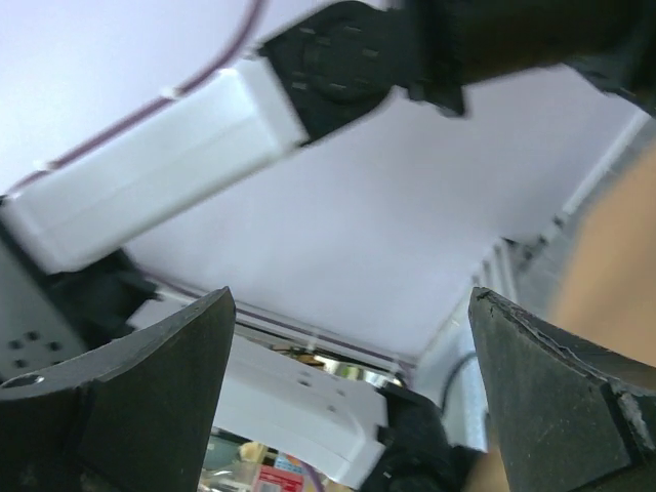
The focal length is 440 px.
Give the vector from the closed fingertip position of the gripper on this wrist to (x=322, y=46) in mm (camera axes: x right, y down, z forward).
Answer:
(-10, -117, 74)

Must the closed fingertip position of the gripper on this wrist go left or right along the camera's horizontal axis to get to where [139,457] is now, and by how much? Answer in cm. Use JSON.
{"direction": "left", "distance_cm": 4.4}

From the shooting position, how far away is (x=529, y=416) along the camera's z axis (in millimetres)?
96

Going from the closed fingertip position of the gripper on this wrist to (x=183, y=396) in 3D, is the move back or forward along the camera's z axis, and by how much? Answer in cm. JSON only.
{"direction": "back", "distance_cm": 4.2}

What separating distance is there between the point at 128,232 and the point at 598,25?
0.290m

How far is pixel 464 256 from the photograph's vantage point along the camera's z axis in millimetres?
604

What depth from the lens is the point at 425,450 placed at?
316mm

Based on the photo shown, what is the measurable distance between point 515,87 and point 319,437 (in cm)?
39.3

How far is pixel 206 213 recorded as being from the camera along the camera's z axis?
0.640 meters

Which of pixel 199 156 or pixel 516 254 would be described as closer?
pixel 199 156

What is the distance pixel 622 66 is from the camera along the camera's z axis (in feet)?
0.809

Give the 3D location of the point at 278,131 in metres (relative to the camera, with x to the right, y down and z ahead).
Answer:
(-0.026, -0.062, 0.243)

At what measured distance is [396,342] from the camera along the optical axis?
0.733m

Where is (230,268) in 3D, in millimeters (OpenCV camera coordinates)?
(-150, 34, 699)

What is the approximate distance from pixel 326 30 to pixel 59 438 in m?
0.209

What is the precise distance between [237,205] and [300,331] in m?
0.243

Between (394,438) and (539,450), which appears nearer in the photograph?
(539,450)

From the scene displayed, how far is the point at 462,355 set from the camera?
1.865 feet

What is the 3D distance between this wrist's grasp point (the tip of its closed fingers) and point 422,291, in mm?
526

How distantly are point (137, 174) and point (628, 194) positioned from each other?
0.372 m

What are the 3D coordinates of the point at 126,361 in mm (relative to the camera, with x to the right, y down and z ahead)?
(-39, 22, 88)

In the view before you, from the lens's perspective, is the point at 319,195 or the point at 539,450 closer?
the point at 539,450

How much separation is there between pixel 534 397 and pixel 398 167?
1.535ft

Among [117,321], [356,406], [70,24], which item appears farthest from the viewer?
[70,24]

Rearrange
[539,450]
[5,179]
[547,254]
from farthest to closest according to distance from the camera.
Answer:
1. [5,179]
2. [547,254]
3. [539,450]

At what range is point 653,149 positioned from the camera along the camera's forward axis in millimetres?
343

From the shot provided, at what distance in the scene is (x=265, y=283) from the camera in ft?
2.308
